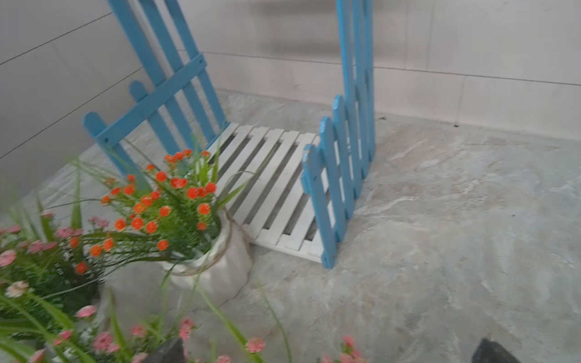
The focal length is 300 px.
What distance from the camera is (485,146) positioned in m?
0.44

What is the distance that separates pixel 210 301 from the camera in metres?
0.37

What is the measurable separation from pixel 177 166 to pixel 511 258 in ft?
1.24

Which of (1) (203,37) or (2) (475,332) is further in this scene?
(1) (203,37)

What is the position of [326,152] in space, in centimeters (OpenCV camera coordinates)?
(3.7, -2.7, 30.1)

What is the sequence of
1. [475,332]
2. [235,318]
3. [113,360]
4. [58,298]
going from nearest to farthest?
[113,360] → [58,298] → [475,332] → [235,318]

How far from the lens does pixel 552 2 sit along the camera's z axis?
0.35 meters

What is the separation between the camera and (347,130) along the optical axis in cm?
36.0

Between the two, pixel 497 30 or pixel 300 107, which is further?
pixel 300 107

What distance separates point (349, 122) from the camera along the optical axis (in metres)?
0.35

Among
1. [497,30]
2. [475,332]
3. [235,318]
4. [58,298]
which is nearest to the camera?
[58,298]

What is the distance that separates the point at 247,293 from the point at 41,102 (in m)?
0.63

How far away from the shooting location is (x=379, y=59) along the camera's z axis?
51.6 cm

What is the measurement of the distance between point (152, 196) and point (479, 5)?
46.3 cm

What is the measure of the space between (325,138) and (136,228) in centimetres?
17.8

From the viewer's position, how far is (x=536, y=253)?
1.038ft

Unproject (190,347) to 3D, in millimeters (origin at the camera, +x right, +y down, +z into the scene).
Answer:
(-108, 171, 355)

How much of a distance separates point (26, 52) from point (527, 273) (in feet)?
3.01

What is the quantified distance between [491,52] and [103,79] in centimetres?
82.5

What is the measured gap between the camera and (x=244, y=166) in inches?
20.85

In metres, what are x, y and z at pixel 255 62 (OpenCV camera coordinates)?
(-0.070, -0.235, 0.661)

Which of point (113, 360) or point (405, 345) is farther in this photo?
point (405, 345)

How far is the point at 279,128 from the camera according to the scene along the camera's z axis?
1.952 feet
